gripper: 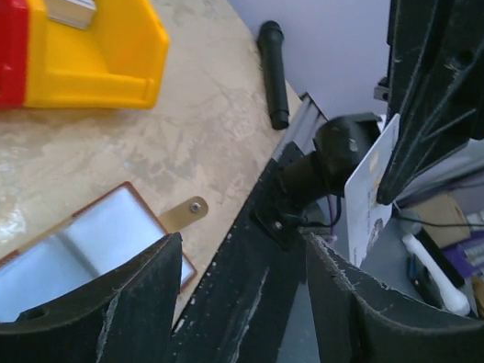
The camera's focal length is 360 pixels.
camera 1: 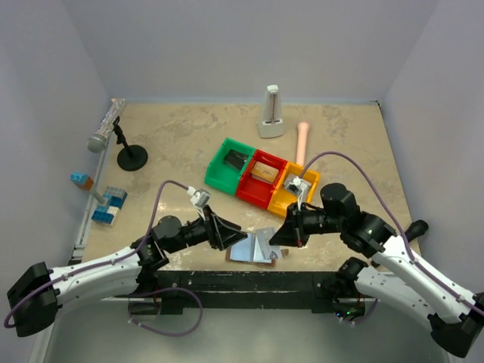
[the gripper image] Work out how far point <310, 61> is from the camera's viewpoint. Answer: 27.1 in
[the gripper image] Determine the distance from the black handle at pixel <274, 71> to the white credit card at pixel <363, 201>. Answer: 18.9 in
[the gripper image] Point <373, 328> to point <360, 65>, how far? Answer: 26.6 in
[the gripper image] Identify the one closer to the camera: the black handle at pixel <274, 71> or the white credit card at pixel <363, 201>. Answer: The white credit card
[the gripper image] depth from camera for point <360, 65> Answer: 25.9 in
